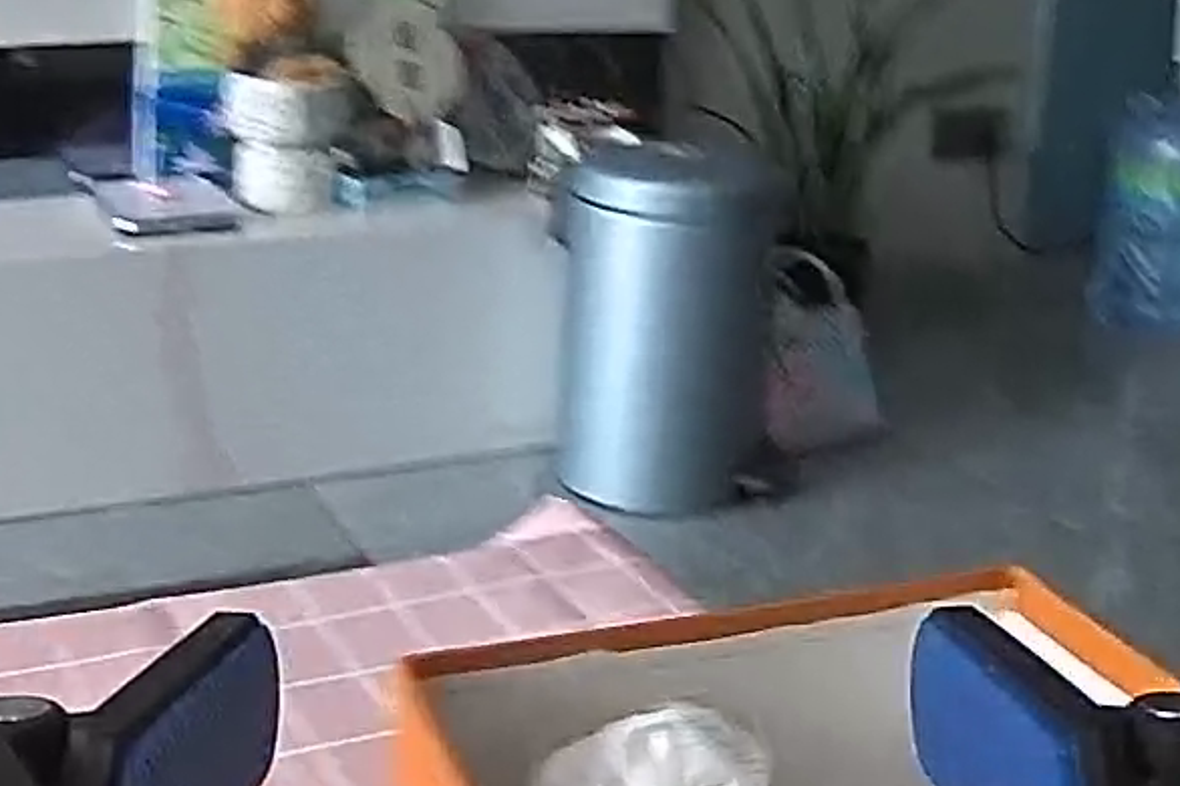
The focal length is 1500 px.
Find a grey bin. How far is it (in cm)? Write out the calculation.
Location: (669, 232)
Edges: (564, 328), (766, 328)
Size in pixels = 766 - 564 = 202 px
Real size ~ 22.9 cm
Distance = focal length * real size / size in pixels = 1500 * 22.9 / 202 = 170.0 cm
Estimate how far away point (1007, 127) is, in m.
2.461
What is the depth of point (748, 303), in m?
1.679
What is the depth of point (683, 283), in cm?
163.8
